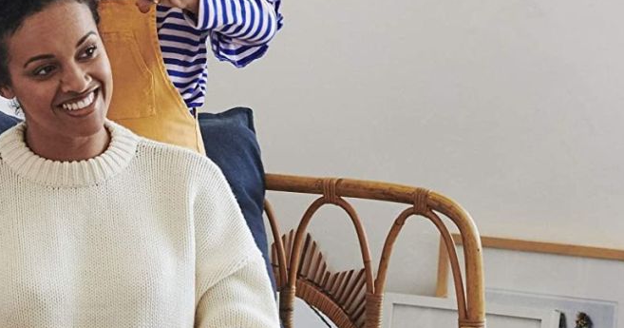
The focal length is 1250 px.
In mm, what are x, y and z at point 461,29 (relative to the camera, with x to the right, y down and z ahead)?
(313, -281, 2616)

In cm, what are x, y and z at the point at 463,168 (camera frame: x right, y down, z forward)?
(32, 1, 265)

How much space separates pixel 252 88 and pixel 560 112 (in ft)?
2.44

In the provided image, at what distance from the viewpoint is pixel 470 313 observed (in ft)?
6.78

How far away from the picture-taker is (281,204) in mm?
2863

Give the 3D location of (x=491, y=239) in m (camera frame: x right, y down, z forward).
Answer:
(0.37, 0.16, 2.58)

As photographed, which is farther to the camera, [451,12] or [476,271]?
[451,12]

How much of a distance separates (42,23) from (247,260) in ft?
1.29

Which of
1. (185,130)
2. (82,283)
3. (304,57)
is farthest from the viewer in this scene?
(304,57)

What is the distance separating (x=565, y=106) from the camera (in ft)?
8.26

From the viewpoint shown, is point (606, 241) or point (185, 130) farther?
point (606, 241)

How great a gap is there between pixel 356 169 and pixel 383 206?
102 mm

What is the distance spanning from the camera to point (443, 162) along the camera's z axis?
8.75 ft

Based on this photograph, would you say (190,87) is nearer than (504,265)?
Yes

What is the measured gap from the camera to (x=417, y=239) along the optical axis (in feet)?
8.89

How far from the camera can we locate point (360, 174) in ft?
9.06

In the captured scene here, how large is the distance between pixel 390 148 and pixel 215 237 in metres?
1.15

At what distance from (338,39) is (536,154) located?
52 cm

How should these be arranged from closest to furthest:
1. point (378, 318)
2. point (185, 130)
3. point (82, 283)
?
point (82, 283)
point (185, 130)
point (378, 318)

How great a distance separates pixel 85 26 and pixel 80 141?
14 cm

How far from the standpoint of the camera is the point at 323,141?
2.80 m

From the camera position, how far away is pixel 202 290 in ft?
5.26

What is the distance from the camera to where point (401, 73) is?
2697 millimetres
